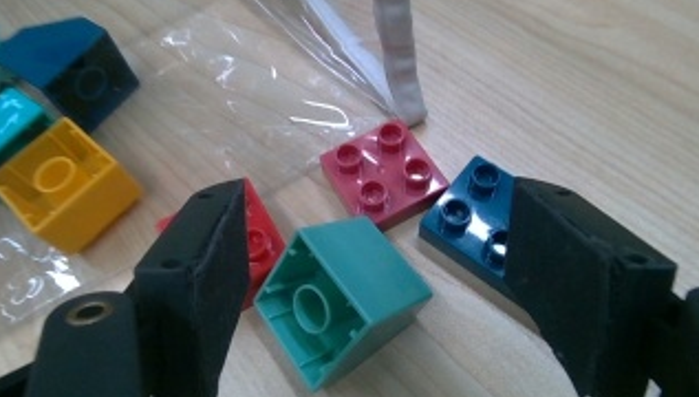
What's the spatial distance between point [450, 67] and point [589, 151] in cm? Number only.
5.9
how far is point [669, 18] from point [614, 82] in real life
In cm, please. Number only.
4.3
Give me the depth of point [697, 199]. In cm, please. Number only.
15.4
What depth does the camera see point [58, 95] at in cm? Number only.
16.3
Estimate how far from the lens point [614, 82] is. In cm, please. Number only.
17.7
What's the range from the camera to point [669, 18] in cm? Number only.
19.0
